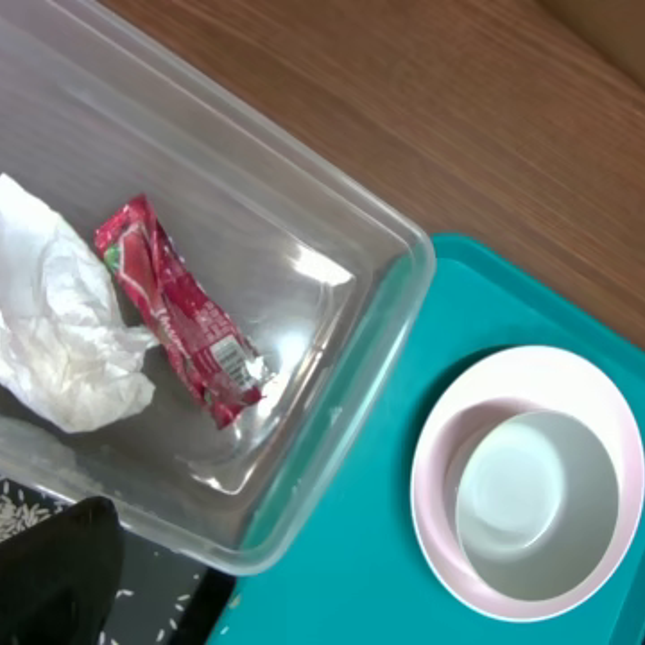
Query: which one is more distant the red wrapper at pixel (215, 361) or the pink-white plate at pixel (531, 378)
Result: The farther one is the pink-white plate.
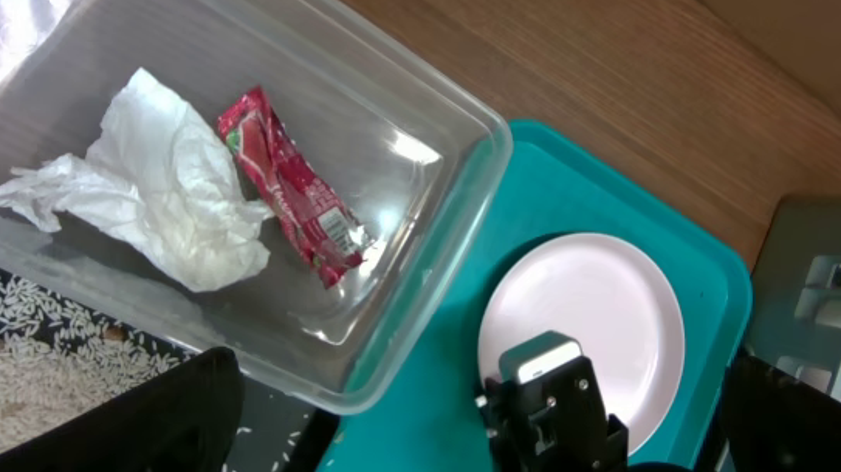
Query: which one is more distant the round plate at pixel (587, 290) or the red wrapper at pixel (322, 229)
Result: The farther one is the round plate.
